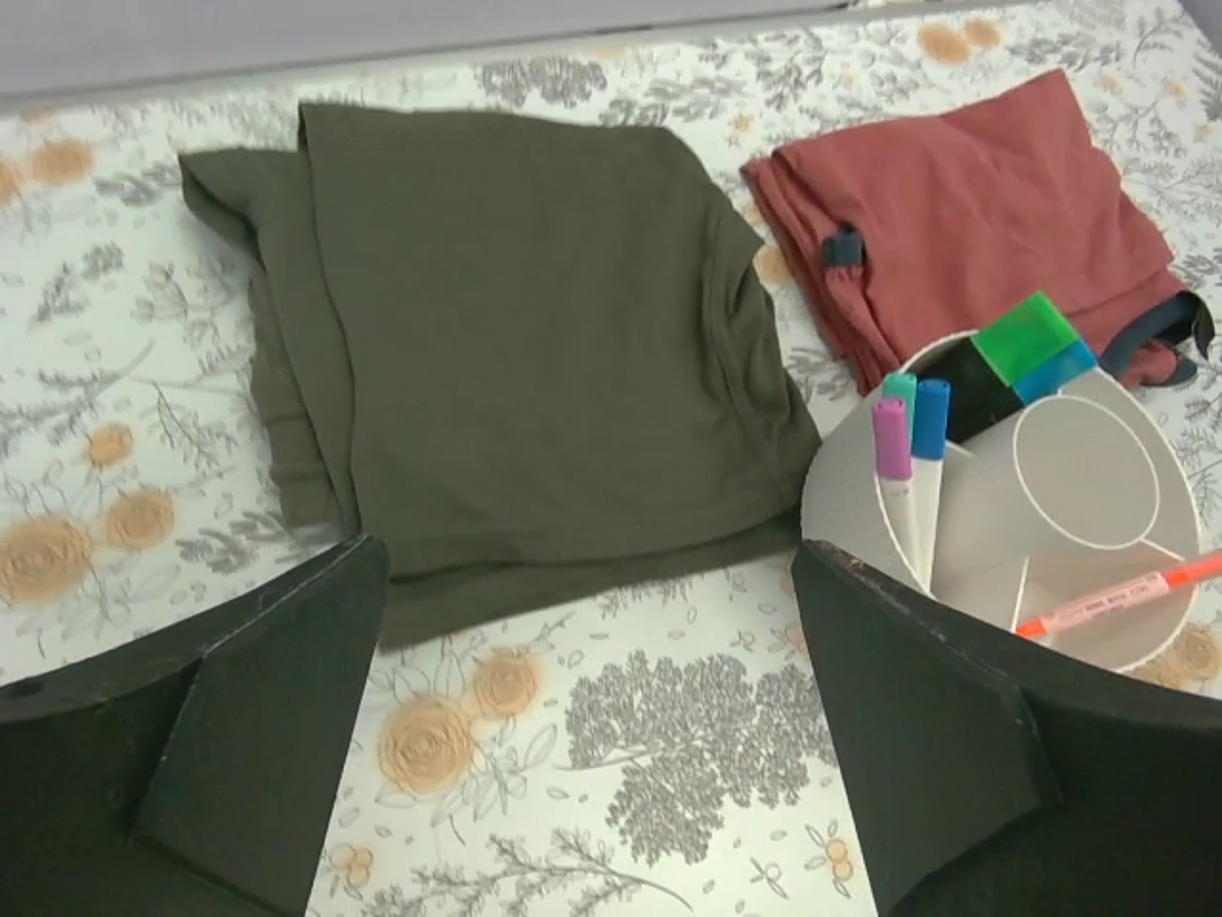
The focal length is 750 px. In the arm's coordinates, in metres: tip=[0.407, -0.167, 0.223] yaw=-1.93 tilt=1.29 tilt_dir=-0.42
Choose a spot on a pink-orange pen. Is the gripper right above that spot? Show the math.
Pink-orange pen: pixel (1142, 591)
Where the gripper would land: (504, 684)
Error right in the image ≈ 0.250 m
Error up in the image ≈ 0.032 m
Image right, in the arm's axes = (cos(yaw), sin(yaw)) = (cos(-1.93), sin(-1.93)) = (-0.352, -0.936)
Image up, in the arm's axes = (-sin(yaw), cos(yaw)) = (0.936, -0.352)
Move = error right * image right + error up * image up = 0.250 * (-0.352, -0.936) + 0.032 * (0.936, -0.352) = (-0.058, -0.245) m
New position = tip + move = (0.407, -0.167) + (-0.058, -0.245) = (0.349, -0.412) m
Length of the move = sqrt((-0.058)^2 + (-0.245)^2) = 0.252 m
Lined up (within 0.02 m)? 0.252 >= 0.02, so no
